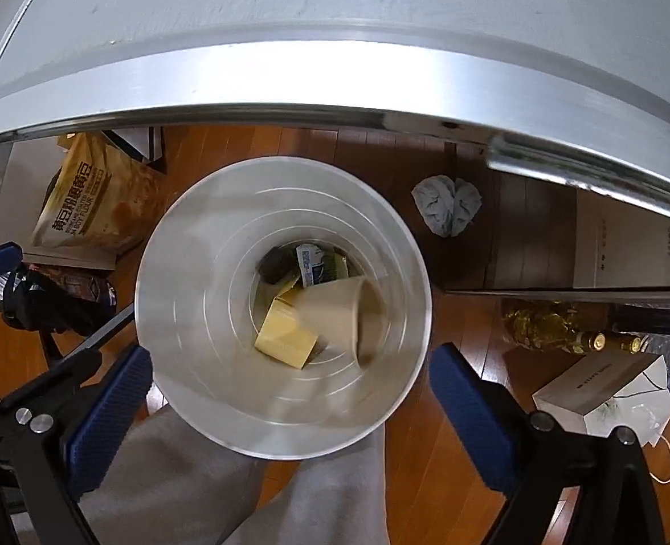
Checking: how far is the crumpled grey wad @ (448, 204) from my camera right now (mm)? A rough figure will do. The depth is 728 millimeters.
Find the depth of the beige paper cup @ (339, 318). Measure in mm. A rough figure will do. That's 432 millimeters.
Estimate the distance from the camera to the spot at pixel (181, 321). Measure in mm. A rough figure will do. Maybe 361 millimeters.
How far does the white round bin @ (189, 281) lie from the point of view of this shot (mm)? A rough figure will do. Depth: 375 millimeters.
